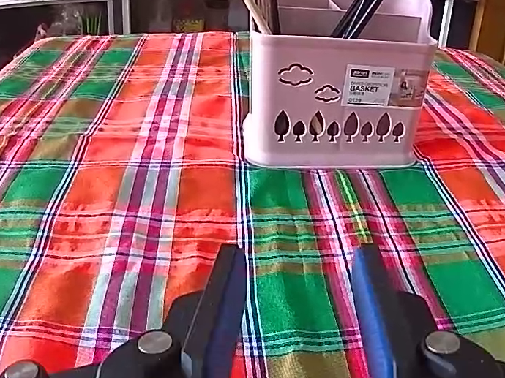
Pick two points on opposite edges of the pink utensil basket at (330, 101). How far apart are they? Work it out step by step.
Physical size ≈ 14.1 cm
Opposite edges: (250, 69), (426, 83)
Size in the image = sqrt((426 - 250)^2 + (83 - 69)^2) = 177 px
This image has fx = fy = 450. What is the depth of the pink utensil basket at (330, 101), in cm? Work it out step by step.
Distance from the camera = focal length * physical size / size in the image = 450 * 14.1 / 177 = 35.8 cm
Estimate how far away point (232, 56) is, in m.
0.600
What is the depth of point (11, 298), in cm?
20.9
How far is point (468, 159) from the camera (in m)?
0.396
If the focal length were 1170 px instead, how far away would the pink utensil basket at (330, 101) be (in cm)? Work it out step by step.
Distance from the camera = focal length * physical size / size in the image = 1170 * 14.1 / 177 = 93.2 cm
